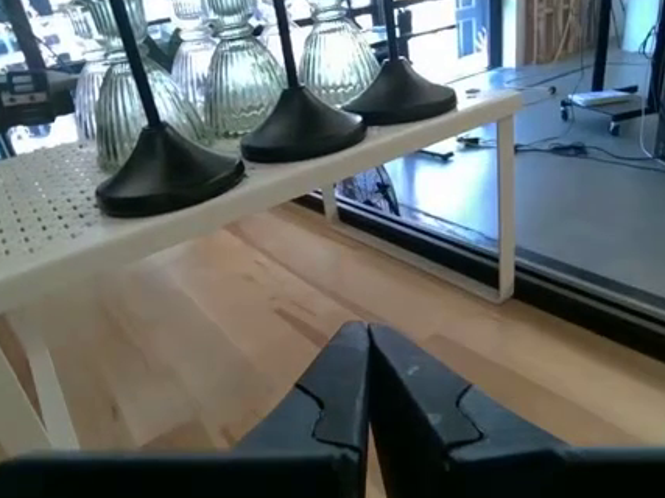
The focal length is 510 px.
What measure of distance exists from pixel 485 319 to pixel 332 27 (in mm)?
230

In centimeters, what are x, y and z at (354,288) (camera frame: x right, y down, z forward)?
(1.8, 3.4, 42.8)

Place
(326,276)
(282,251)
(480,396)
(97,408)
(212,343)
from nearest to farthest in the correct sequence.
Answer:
(480,396)
(97,408)
(212,343)
(326,276)
(282,251)

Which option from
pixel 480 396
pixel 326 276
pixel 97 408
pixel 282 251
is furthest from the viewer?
pixel 282 251

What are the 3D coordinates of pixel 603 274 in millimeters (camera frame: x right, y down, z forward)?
(989, 94, 1847)

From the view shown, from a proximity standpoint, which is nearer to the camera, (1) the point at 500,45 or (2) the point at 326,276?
(2) the point at 326,276

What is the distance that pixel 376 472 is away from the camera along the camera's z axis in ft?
0.859

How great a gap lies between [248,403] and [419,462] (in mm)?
271

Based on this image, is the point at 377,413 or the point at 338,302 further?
the point at 338,302

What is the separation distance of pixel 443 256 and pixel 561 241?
1876mm

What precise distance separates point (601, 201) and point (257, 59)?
248.0 centimetres

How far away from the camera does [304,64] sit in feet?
1.127

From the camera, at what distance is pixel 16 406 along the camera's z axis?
0.631ft

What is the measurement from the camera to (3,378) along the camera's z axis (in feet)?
0.612

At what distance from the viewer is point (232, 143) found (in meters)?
0.301

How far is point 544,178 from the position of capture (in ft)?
9.100

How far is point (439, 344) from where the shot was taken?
1.144 feet

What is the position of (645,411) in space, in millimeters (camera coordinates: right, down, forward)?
(170, 88, 273)

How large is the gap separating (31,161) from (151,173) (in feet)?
0.550

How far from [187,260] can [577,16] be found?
607.3 cm

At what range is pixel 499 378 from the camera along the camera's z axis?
0.310 meters

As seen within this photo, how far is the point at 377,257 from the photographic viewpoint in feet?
1.542
